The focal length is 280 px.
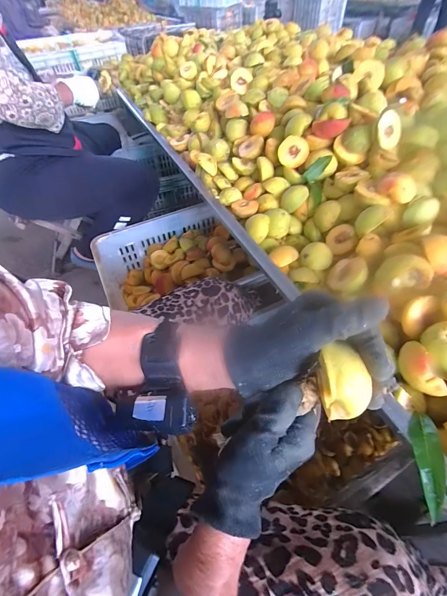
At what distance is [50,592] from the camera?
0.489 ft

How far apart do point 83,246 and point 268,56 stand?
895 millimetres

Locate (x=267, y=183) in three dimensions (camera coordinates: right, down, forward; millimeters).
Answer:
(91, -237, 585)

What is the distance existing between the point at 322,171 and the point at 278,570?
0.595m

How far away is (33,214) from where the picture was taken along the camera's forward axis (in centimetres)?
91.0

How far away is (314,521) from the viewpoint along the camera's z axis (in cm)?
29.3

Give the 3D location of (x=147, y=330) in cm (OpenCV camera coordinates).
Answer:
(-7.4, 3.1, 27.3)

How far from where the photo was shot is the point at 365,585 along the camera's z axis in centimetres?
23.9

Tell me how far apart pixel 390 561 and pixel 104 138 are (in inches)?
54.87

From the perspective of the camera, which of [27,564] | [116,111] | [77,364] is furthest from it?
[116,111]

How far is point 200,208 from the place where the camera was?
89.9 centimetres

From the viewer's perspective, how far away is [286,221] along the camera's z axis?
53.6 cm

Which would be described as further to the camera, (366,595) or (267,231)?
(267,231)

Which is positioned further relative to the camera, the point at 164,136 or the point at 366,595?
the point at 164,136

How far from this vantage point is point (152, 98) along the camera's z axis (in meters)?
1.022

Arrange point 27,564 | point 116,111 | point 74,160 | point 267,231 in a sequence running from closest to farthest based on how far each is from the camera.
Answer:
point 27,564, point 267,231, point 74,160, point 116,111

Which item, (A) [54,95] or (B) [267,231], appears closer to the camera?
(B) [267,231]

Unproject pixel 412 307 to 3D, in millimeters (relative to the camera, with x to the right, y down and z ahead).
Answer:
(237, 12, 355)

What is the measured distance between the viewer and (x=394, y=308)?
387 mm

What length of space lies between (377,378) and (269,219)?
37.7 centimetres

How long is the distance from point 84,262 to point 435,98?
3.563 feet

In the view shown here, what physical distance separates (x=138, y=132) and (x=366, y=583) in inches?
66.20

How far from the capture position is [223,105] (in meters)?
0.726
